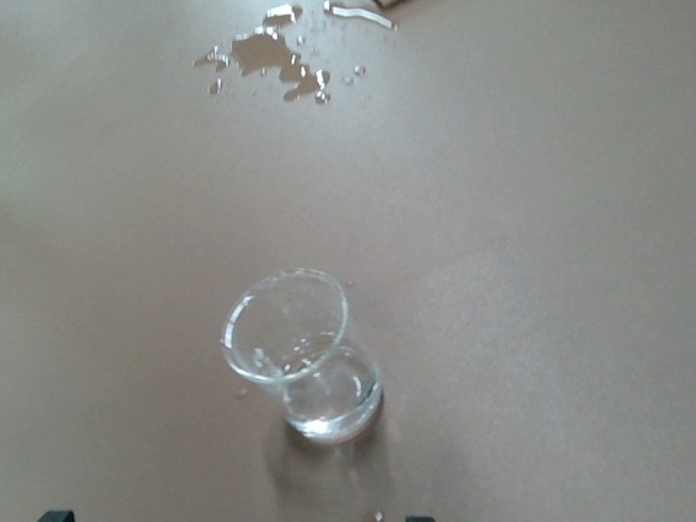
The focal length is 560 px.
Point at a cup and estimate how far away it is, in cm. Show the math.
Position in the image: (325, 396)
Opposite edges: (249, 288), (373, 412)
Span in pixels = sqrt((373 - 249)^2 + (412 - 288)^2) = 175 px
Actual span ≈ 7.6 cm
Depth = focal length * actual span / span in pixels = 560 * 7.6 / 175 = 24.3 cm
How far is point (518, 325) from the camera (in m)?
0.23
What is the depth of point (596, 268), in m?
0.23
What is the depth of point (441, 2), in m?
0.39
